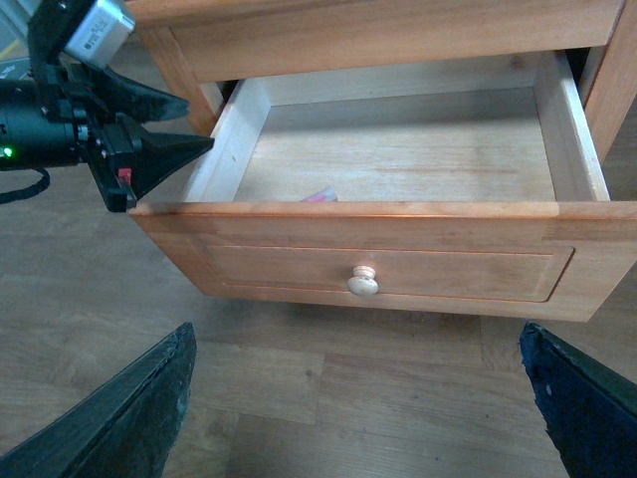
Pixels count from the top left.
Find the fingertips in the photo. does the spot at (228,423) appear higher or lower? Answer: Lower.
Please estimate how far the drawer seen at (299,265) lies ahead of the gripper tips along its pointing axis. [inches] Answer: 8.4 in.
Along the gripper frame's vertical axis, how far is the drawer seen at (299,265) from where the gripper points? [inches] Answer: 4.7 in down.
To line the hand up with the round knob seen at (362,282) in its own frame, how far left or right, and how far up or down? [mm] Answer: 26 mm to the right; 115 mm down.
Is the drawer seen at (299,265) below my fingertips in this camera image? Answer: No.
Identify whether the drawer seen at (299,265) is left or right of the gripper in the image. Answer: Left.
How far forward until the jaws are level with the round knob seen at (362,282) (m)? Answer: 0.182 m.
